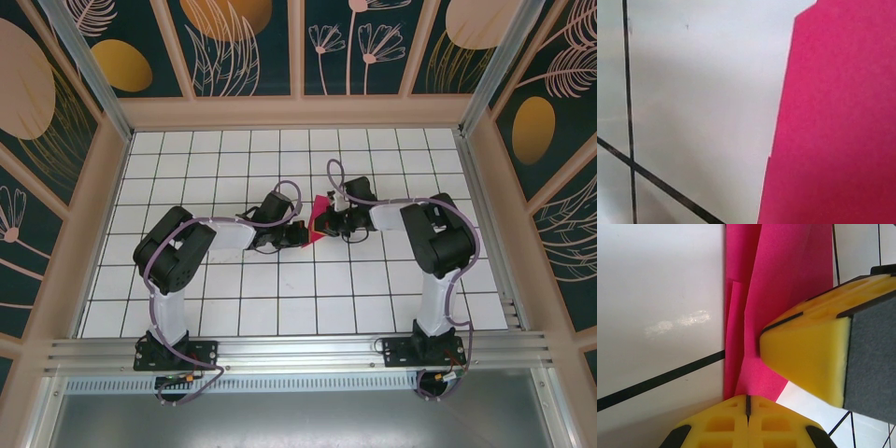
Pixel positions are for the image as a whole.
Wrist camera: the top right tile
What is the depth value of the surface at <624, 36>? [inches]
6.2 inches.
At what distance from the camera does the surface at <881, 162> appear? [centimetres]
It's 6.7 centimetres away.
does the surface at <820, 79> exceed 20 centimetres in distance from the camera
nope
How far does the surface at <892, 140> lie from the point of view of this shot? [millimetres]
About 65 millimetres from the camera.
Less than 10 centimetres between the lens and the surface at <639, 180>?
nope
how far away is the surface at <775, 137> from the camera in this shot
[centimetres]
It's 8.9 centimetres away.
